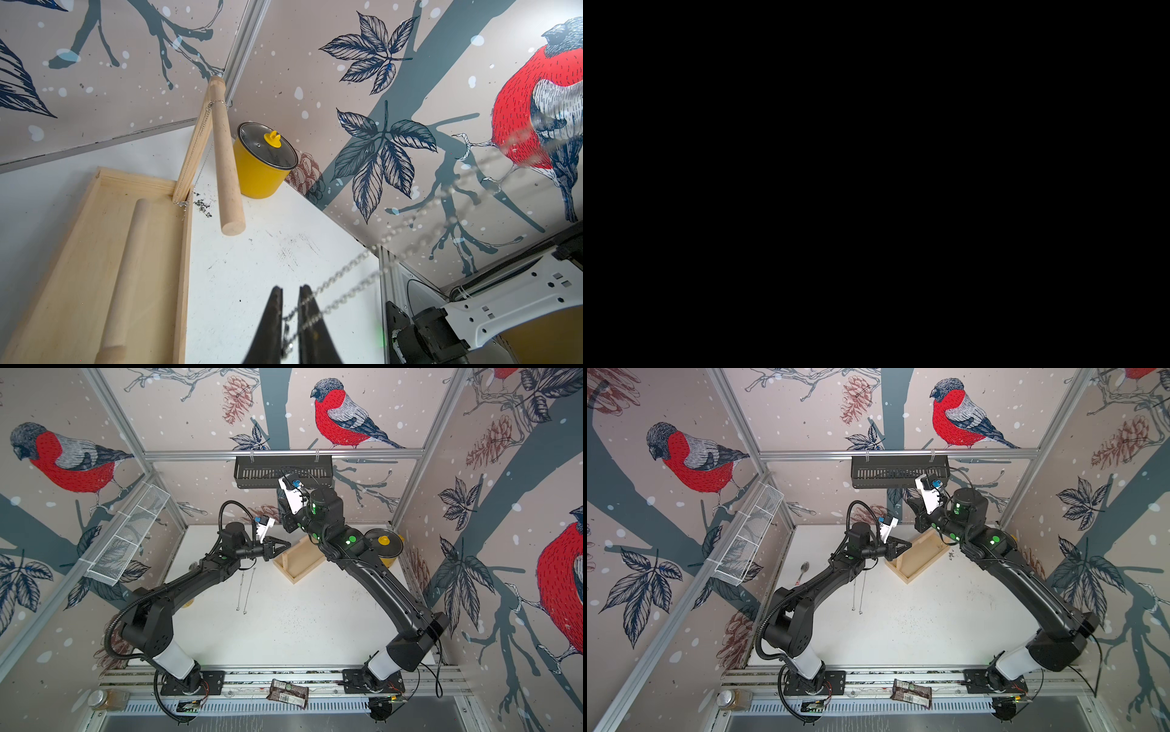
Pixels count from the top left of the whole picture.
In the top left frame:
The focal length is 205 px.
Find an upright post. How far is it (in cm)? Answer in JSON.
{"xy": [191, 152], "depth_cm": 34.9}
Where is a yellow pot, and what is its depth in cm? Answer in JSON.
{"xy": [259, 176], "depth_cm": 48.8}
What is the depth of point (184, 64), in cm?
52.2
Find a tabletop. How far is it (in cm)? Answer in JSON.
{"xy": [236, 284], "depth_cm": 36.9}
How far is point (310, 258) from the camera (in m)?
0.509
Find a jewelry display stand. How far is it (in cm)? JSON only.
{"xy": [80, 246], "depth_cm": 28.8}
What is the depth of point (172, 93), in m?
0.540
